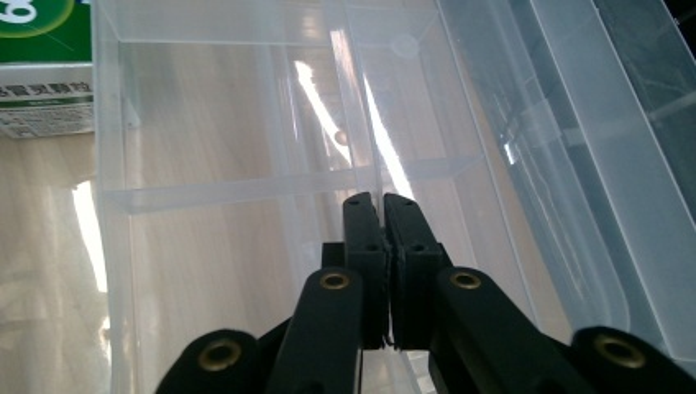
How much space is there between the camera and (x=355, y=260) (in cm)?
8.1

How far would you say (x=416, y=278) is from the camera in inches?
3.14

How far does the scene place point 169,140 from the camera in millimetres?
268

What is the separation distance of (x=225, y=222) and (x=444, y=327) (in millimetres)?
222

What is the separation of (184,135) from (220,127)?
0.028 metres

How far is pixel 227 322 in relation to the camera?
0.245 m

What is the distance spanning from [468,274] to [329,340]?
0.113 ft

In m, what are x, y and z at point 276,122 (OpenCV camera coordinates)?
(-0.059, -0.062, 0.296)

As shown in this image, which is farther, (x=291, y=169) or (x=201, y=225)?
(x=291, y=169)

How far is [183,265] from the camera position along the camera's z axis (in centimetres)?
24.8

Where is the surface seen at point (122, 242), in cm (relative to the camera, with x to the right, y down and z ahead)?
(-15.3, 3.1, 24.1)

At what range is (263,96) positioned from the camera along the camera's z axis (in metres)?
0.300

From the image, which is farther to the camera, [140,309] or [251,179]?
[251,179]

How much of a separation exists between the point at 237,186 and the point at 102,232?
94mm

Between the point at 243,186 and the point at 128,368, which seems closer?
the point at 128,368

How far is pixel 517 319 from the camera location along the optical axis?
6.1cm

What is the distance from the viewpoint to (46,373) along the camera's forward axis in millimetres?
211

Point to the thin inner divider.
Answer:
[353,107]
